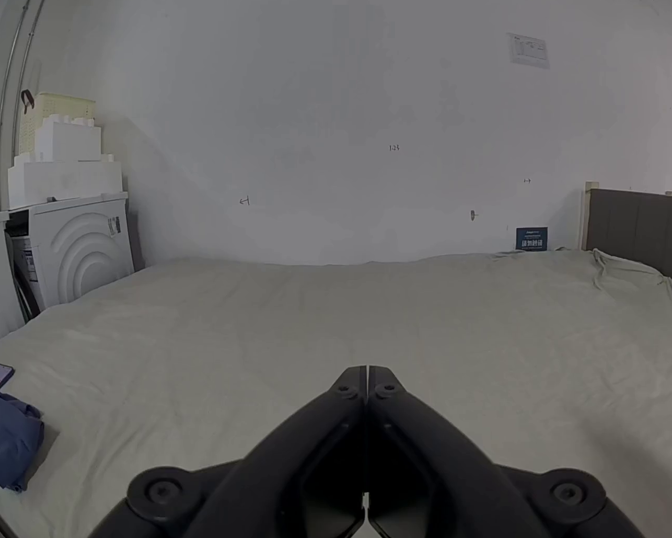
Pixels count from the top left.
real distance the spot at x=298, y=287 to the spot at x=273, y=136: 0.658m
closer to camera (the spot at x=151, y=236 vs the spot at x=463, y=396): the spot at x=463, y=396
depth reading for the spot at x=206, y=185: 1.215m
the spot at x=273, y=136 range from camera: 1.132m
more remote of the spot at x=243, y=123 and the spot at x=531, y=288: the spot at x=243, y=123
distance from camera to the spot at x=298, y=287: 0.909m
the spot at x=243, y=123 → the spot at x=151, y=236 length: 0.726m
